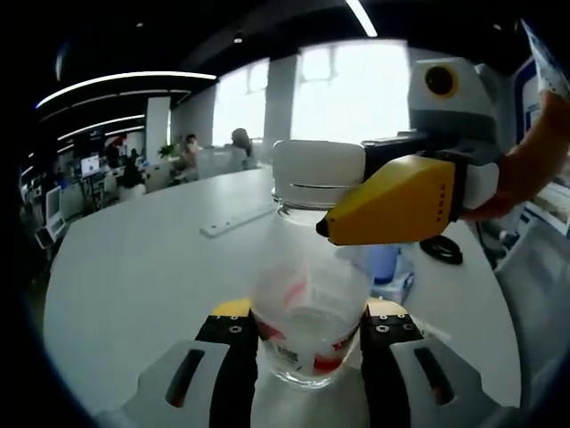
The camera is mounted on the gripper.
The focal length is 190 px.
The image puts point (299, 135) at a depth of 2744 millimetres.
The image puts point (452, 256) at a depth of 296 millimetres.
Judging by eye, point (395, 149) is 105 millimetres from the camera.
